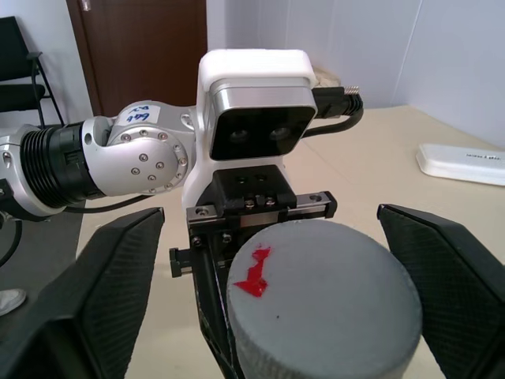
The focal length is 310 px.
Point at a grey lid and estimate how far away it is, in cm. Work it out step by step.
Pixel: (323, 292)
Opposite edges: (226, 298), (419, 298)
Size in pixels = 419 − 226 = 193 px
Physical size ≈ 4.6 cm
Depth = focal length × physical size ÷ size in pixels = 310 × 4.6 ÷ 193 = 7.4 cm
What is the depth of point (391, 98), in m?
0.88
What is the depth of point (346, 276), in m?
0.08
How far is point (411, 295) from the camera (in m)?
0.07
